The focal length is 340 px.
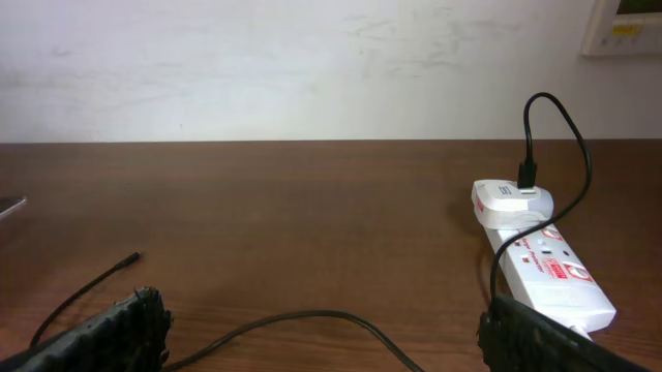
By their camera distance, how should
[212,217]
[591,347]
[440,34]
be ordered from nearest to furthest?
[591,347] → [212,217] → [440,34]

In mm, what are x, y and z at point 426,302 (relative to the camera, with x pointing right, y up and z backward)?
(89, -106, -302)

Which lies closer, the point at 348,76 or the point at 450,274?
the point at 450,274

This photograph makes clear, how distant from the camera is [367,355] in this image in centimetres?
26.0

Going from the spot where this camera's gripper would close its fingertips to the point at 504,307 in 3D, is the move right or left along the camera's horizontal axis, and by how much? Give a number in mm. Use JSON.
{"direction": "right", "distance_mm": 45}

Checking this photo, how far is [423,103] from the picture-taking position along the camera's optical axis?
579 millimetres

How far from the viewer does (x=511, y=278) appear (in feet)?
0.988

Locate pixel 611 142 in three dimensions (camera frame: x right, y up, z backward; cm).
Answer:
(48.2, 7.3, -56.5)

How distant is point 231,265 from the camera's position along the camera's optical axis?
356 millimetres

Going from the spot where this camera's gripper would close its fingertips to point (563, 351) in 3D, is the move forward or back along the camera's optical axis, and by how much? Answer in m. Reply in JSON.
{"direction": "back", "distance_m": 0.031}

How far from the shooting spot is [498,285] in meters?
0.312

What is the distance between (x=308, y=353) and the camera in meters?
0.264

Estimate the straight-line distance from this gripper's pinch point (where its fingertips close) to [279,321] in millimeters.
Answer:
218

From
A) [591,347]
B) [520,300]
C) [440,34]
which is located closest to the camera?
[591,347]

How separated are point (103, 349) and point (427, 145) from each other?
0.576m

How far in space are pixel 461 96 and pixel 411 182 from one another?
198 millimetres

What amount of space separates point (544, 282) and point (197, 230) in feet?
1.204

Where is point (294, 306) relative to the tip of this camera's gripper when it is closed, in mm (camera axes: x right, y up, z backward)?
(-31, -75, -210)

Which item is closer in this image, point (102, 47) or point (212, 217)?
point (212, 217)

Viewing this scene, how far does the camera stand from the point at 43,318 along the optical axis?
0.306 metres

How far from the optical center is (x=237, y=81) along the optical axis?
23.25 inches

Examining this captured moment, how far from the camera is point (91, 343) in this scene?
2.62 inches

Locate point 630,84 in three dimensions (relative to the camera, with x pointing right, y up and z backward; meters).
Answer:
(0.483, 0.161, -0.532)

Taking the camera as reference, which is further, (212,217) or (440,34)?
(440,34)

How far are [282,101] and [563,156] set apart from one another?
472 mm

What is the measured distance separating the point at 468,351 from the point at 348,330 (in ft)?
0.311

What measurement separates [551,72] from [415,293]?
45.4 cm
